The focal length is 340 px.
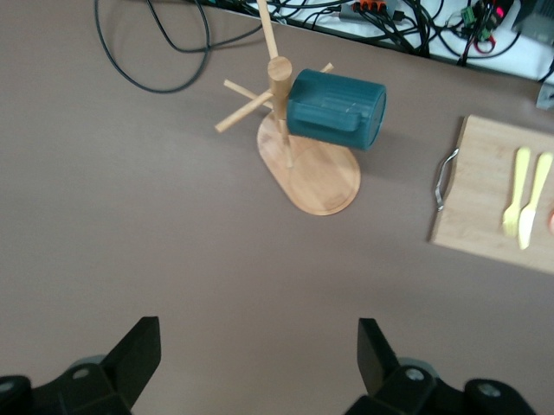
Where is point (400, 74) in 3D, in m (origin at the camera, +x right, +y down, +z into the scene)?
(0.220, -0.249, 0.609)

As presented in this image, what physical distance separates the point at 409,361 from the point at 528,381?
0.228 m

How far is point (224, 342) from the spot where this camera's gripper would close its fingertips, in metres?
0.517

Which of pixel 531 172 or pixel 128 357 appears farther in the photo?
pixel 531 172

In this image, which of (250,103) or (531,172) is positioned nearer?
(250,103)

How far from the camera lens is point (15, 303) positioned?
0.637 m

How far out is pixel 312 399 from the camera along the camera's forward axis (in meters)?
0.639

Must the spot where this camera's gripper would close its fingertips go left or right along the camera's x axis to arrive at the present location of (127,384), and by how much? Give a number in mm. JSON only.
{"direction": "left", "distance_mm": 45}

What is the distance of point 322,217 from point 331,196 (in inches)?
1.69

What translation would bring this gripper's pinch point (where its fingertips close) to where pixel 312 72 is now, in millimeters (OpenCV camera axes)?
(46, -218, 210)

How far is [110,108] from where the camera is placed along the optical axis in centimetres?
61.9

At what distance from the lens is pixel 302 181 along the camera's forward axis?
0.611 metres

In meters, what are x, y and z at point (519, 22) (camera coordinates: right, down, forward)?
(0.421, -0.331, 0.585)

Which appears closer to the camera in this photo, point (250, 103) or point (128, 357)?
point (128, 357)

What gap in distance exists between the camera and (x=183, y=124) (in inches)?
24.38

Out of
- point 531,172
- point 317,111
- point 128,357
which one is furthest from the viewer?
point 531,172

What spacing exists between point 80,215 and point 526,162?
0.822m

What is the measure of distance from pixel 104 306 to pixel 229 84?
0.478 metres

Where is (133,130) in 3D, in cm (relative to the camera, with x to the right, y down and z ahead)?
(-27.1, -14.9, 62.1)

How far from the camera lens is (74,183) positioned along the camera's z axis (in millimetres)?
626

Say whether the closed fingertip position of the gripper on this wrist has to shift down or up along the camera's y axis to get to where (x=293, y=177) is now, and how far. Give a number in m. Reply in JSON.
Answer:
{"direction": "up", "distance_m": 0.123}

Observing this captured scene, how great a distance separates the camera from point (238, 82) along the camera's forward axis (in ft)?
2.017

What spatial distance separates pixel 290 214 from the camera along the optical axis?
0.624 metres

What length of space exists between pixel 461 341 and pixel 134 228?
654mm

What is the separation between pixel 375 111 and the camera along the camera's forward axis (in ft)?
1.182

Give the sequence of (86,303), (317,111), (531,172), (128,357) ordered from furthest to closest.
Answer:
(86,303) > (531,172) > (317,111) > (128,357)

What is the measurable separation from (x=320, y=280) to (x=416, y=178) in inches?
10.23
